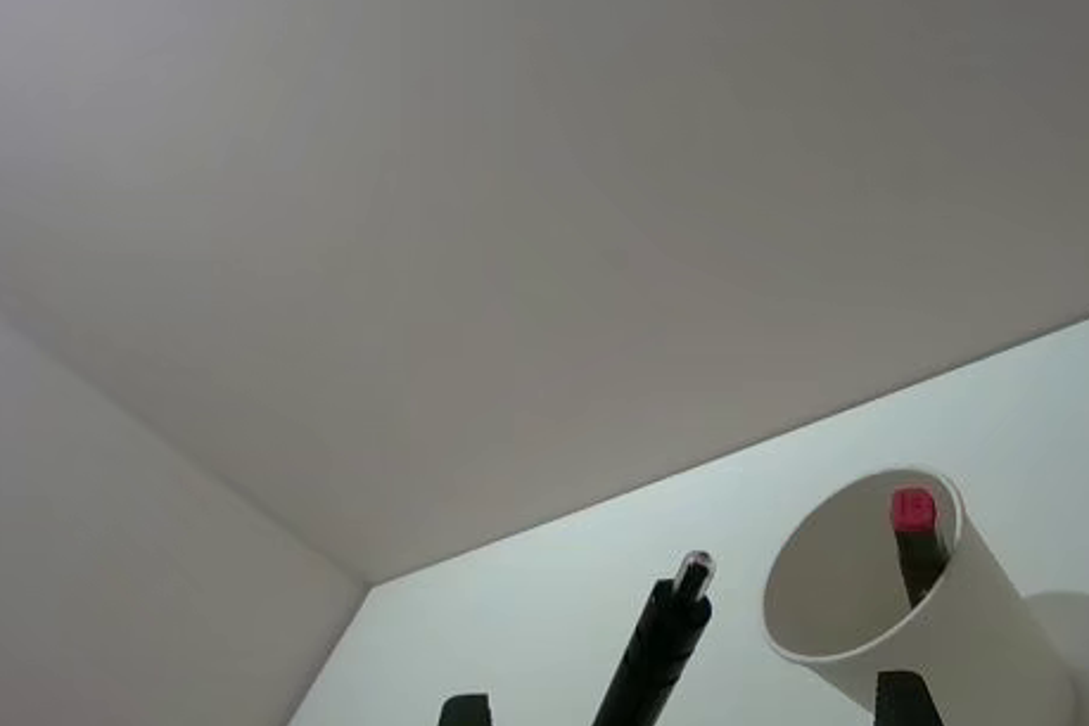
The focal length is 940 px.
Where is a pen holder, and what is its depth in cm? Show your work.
Location: (838, 615)
Edges: (799, 527), (1074, 697)
Size in pixels = √((1074 − 799)² + (697 − 527)²) = 323 px
Physical size ≈ 12.5 cm
Depth = focal length × physical size ÷ size in pixels = 940 × 12.5 ÷ 323 = 36.4 cm
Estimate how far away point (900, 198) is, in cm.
51.2
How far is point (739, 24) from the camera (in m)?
0.469
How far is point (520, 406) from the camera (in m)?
0.728
